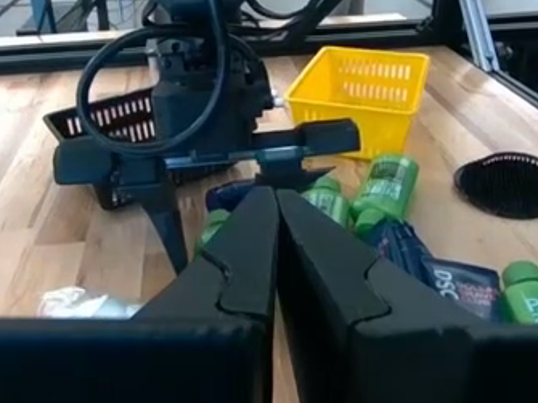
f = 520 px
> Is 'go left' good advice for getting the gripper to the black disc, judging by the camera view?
No.
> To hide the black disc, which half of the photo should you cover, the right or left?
Right.
